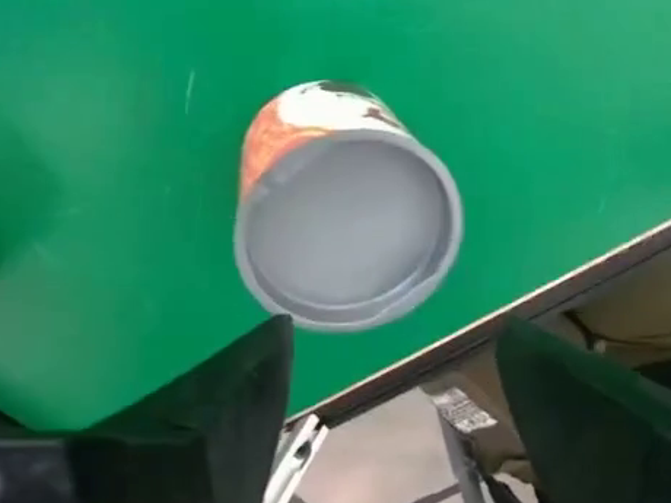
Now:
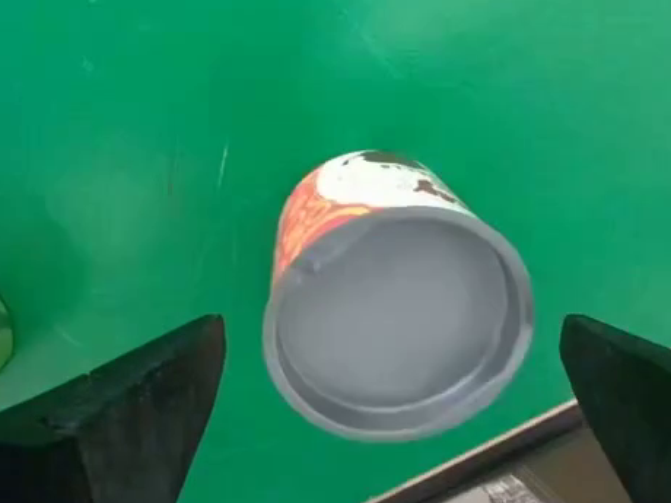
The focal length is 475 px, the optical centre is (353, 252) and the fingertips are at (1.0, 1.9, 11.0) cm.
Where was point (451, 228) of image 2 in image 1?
[395, 149]
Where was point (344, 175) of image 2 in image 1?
[303, 102]
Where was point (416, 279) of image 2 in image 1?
[365, 194]
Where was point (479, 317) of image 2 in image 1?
[417, 228]
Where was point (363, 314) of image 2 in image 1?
[320, 225]
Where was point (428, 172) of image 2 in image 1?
[377, 101]
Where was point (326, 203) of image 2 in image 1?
[286, 126]
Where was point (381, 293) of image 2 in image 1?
[335, 207]
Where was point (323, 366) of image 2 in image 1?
[285, 270]
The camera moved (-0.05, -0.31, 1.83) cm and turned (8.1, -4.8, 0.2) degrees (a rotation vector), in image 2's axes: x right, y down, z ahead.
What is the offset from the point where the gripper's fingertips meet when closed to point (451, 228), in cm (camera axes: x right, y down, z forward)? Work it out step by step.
In image 1: (395, 149)
Lens distortion: small
Corrected for the turn = (395, 149) rotated by (-8.1, 4.8, -0.2) degrees = (434, 217)
Shift in x = 434 - 451 = -17 px
Pixels from centre = 434 - 353 = 81 px
Depth = (focal length * move right - pixels from centre * move ahead) / shift = (475 * (-0.05) - 81 * 1.83) / (-17) = (-23.75 - 148.23) / (-17) = -171.98 / (-17) = 10.1 cm
Right of the camera = (x - centre x) * depth / focal length = (451 - 353) * 10.1 / 475 = 2.1 cm
Down from the camera = (y - centre y) * depth / focal length = (228 - 252) * 10.1 / 475 = -0.5 cm
From the fingertips = (right, down, depth) - fingertips = (2.1, -0.5, 10.1) - (1.0, 1.9, 11.0) = (1.1, -2.4, -0.9) cm
Between the fingers? no
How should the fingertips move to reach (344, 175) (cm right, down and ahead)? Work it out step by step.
In image 1: (303, 102)
Lens distortion: small
Corrected for the turn = (303, 102) rotated by (-8.1, 4.8, -0.2) degrees = (344, 174)
Shift in y = 174 - 175 = -1 px, too small to triangulate
Depth ~ 12.0 cm
Right of the camera = (x - centre x) * depth / focal length = (344 - 353) * 12.0 / 475 = -0.2 cm
Down from the camera = (y - centre y) * depth / focal length = (175 - 252) * 12.0 / 475 = -1.9 cm
From the fingertips = (right, down, depth) - fingertips = (-0.2, -1.9, 12.0) - (1.0, 1.9, 11.0) = (-1.2, -3.8, 1.0) cm
Between the fingers? no
